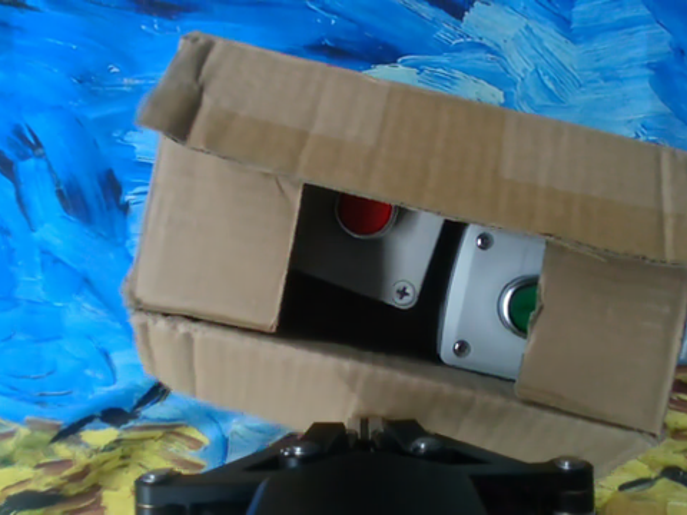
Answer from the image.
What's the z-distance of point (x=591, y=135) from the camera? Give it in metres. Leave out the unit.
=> 0.238
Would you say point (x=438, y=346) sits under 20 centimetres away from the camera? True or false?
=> False.
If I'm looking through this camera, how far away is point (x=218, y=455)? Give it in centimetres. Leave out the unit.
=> 38.1
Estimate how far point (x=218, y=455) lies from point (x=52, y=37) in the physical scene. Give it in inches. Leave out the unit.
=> 10.4
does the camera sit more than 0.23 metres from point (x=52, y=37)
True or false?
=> True.
